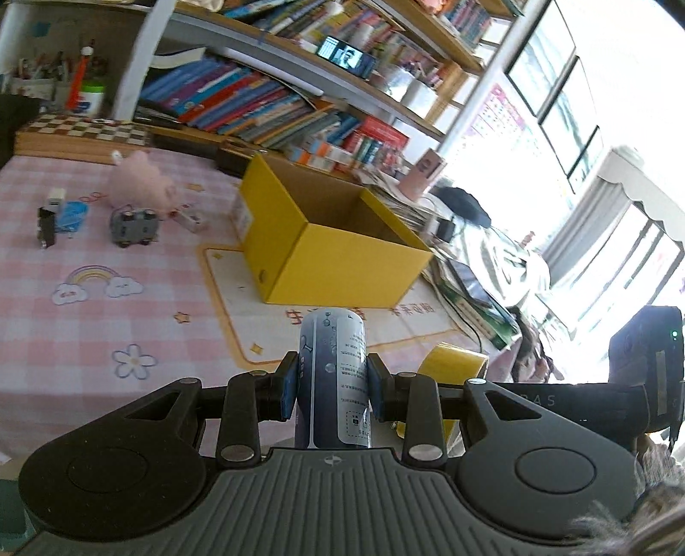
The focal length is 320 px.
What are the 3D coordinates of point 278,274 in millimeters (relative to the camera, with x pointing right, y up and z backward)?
(-61, 12, -365)

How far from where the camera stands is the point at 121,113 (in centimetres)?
50.1

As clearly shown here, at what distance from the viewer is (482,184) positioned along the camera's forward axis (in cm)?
173.0

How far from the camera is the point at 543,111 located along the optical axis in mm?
1488

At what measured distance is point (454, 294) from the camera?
65.8 centimetres

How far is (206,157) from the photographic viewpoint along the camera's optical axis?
69.8cm

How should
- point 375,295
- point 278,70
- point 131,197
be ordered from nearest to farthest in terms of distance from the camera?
point 131,197, point 375,295, point 278,70

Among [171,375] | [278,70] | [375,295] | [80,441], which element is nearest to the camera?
[80,441]

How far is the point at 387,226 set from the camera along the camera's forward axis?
550 millimetres

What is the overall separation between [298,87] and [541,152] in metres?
1.955

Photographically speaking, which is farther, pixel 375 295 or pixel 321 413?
pixel 375 295

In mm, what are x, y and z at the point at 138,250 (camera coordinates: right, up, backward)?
(-234, 42, -340)

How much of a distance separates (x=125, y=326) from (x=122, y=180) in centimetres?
21.3

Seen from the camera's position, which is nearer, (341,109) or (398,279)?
(398,279)

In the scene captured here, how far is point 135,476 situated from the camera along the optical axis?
46 millimetres

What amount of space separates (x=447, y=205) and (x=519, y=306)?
1288 mm

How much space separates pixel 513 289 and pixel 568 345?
2.535 feet

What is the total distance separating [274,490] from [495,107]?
6.105 ft

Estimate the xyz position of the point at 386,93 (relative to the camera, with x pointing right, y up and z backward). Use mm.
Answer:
(153, 529, -762)

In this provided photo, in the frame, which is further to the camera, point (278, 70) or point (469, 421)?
point (278, 70)

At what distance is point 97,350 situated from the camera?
0.220m

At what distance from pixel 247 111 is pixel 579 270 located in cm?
396.6

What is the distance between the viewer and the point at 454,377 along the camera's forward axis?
0.723ft
